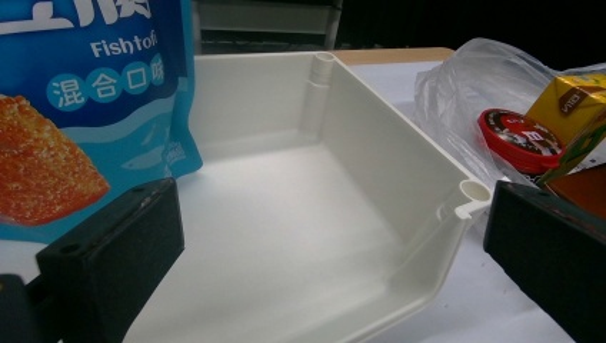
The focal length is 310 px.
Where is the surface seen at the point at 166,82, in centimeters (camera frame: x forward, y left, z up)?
(17.9, 7.9, 5.2)

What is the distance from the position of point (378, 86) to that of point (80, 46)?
36.3 centimetres

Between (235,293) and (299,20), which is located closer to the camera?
(235,293)

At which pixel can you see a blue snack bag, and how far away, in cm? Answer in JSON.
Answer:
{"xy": [77, 107], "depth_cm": 14.7}

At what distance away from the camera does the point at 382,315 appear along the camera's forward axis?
17.0 cm

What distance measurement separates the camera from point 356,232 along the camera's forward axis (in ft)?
0.773

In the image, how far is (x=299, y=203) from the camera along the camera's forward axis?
9.73 inches

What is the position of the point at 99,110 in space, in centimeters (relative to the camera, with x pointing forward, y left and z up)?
(15.3, 10.1, 3.0)

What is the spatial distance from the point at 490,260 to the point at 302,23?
1703mm

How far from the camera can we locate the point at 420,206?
0.211 metres

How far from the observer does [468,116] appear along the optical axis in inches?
9.34

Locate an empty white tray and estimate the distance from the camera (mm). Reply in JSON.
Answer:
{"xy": [386, 165], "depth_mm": 233}

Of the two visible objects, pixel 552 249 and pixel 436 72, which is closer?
pixel 552 249

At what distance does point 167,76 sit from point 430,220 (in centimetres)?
18.2

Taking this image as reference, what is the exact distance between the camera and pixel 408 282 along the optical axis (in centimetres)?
19.2

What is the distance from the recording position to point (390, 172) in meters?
0.231

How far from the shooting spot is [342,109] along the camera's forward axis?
271 millimetres

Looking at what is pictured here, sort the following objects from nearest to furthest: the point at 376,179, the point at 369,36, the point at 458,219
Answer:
1. the point at 458,219
2. the point at 376,179
3. the point at 369,36

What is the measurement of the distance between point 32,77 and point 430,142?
20.9 centimetres
